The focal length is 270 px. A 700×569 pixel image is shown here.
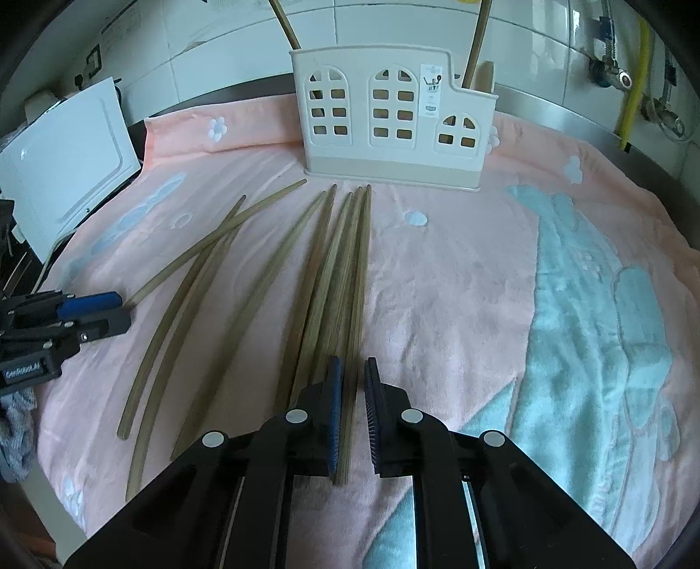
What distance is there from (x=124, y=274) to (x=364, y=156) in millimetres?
262

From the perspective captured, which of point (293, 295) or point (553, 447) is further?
point (293, 295)

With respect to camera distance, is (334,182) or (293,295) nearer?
(293,295)

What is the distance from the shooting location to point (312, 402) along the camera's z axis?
0.084 meters

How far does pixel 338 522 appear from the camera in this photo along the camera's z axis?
82 mm

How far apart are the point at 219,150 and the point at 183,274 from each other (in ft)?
1.035

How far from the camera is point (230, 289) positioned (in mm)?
168

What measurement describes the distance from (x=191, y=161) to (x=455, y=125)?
421 millimetres

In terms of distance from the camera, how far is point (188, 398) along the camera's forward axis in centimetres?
11.9

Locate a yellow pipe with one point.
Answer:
(642, 60)

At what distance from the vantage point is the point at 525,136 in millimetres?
252

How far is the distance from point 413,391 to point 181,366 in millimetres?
129

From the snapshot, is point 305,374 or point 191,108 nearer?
point 305,374

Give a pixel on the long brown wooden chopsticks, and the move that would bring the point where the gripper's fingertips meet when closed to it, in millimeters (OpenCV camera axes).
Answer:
(341,262), offset (-6, -60, 48)

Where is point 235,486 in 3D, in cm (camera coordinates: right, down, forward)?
(-3.1, 5.1, 5.5)

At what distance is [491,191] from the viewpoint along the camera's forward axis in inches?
9.67

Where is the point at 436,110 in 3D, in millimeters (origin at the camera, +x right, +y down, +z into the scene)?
(78, -166, 187)

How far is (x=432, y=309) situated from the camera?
0.150 metres

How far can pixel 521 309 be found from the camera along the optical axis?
14.6cm
